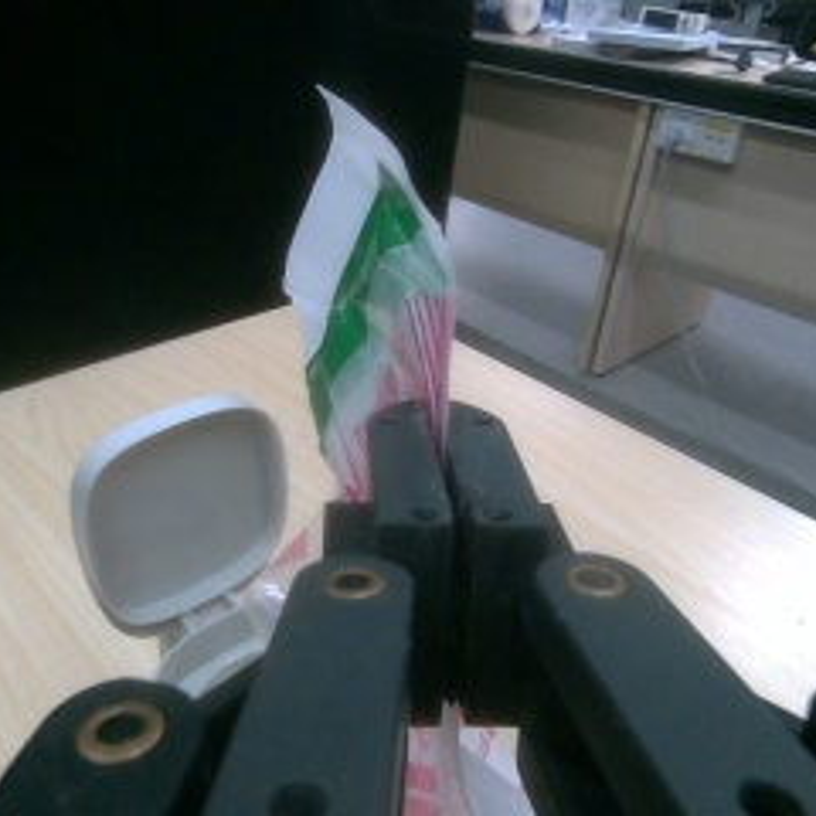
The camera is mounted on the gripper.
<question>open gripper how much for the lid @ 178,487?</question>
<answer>Something like 7.6 centimeters.</answer>
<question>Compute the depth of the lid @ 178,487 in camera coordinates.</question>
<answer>Maybe 24.1 centimeters.</answer>
